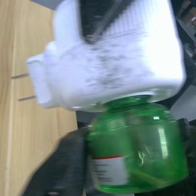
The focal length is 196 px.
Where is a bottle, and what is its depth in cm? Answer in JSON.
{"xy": [137, 150], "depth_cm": 8.3}
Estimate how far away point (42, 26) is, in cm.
41.2
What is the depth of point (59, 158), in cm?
7.2
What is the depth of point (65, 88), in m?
0.076
